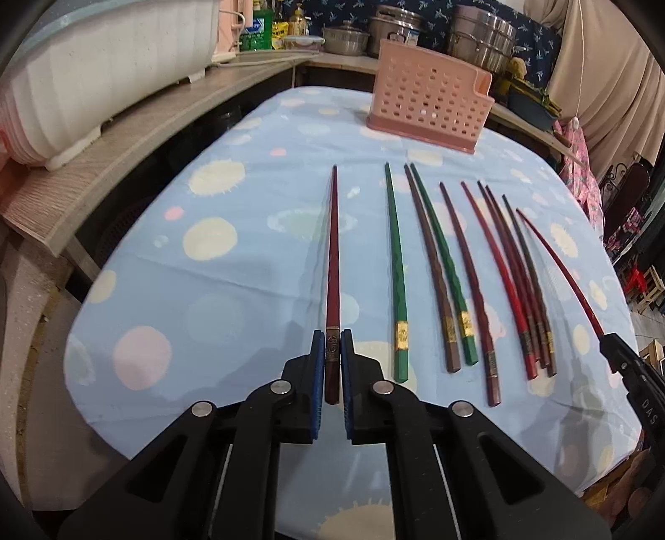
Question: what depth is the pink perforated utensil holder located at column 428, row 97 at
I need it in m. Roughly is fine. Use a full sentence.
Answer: Looking through the camera, the pink perforated utensil holder located at column 428, row 97 is about 0.29 m away.

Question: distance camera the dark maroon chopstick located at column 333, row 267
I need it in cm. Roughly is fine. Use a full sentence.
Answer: Relative to the camera, the dark maroon chopstick located at column 333, row 267 sits at a depth of 18 cm.

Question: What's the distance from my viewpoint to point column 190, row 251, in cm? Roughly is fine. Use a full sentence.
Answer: The depth of point column 190, row 251 is 19 cm.

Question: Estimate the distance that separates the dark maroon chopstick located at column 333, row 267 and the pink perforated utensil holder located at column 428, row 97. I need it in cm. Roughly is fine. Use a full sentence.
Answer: The direct distance between the dark maroon chopstick located at column 333, row 267 and the pink perforated utensil holder located at column 428, row 97 works out to 31 cm.

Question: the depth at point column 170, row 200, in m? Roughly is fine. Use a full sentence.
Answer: Along the camera's viewing axis, point column 170, row 200 is 0.22 m out.

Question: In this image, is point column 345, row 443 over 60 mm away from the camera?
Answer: yes

